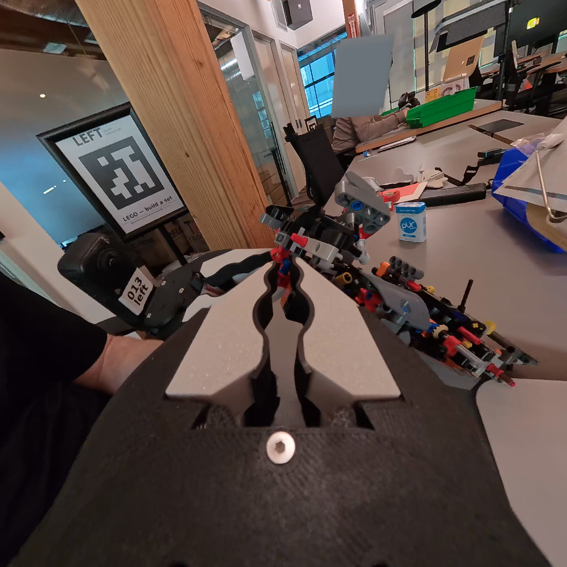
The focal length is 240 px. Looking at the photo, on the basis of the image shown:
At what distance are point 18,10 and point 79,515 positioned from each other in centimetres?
346.4

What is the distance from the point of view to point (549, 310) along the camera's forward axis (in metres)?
0.268

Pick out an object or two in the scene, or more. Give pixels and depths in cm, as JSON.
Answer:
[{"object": "grey table", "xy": [475, 260], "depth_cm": 37.4}, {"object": "person", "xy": [362, 132], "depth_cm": 166.5}]

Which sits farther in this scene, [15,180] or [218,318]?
[15,180]

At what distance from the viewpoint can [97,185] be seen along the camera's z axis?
2.218ft

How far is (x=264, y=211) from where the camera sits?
0.758 m

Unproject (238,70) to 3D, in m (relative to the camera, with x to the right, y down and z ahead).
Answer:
(-0.685, -3.258, 3.643)

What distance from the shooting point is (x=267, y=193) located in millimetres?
3903

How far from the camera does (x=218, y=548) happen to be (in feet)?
0.123

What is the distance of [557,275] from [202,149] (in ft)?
2.235

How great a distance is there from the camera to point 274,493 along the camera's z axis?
4.3 centimetres

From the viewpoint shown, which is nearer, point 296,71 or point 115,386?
point 115,386

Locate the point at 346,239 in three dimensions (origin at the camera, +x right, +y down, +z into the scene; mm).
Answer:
(37, -26, 140)

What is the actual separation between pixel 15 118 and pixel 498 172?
2.670m

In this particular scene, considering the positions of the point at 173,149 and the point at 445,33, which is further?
the point at 445,33

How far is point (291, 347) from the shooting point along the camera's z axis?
354mm

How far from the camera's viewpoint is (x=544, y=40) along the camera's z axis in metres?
4.226

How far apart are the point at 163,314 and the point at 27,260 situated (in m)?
1.647
